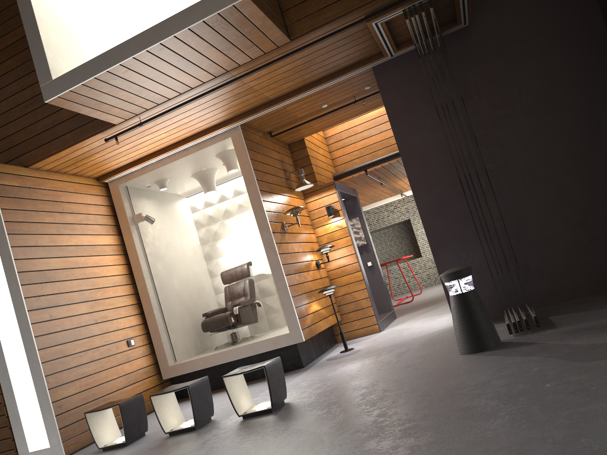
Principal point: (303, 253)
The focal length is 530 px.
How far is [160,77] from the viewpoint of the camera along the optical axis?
468cm

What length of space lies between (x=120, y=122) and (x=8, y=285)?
198 cm

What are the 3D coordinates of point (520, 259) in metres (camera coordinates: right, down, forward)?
(2.26, 0.06, 5.47)

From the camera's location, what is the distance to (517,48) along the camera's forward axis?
5.42 m

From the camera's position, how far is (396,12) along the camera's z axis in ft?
15.3

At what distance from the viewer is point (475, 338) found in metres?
4.20

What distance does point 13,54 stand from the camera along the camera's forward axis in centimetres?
578

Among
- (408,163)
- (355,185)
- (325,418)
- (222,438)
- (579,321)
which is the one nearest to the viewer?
(325,418)

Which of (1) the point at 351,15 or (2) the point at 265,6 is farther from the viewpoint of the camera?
(1) the point at 351,15

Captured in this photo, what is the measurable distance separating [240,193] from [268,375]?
4391 millimetres

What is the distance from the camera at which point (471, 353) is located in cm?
422

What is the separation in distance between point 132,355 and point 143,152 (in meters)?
2.48

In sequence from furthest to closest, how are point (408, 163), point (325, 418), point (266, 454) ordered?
point (408, 163) > point (325, 418) > point (266, 454)

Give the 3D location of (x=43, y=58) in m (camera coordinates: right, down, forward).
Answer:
(-2.22, -1.67, 4.48)

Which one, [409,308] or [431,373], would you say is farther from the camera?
[409,308]

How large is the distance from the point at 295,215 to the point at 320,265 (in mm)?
1149

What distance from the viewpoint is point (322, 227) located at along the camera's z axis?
781 cm

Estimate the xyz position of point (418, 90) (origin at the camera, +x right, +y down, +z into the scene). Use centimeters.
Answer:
(126, -179, 576)

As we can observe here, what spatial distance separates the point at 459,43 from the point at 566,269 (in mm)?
2626

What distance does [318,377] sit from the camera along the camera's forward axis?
17.5 ft

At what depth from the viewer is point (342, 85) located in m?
6.19

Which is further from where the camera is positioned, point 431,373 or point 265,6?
point 265,6

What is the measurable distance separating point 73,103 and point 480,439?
425cm
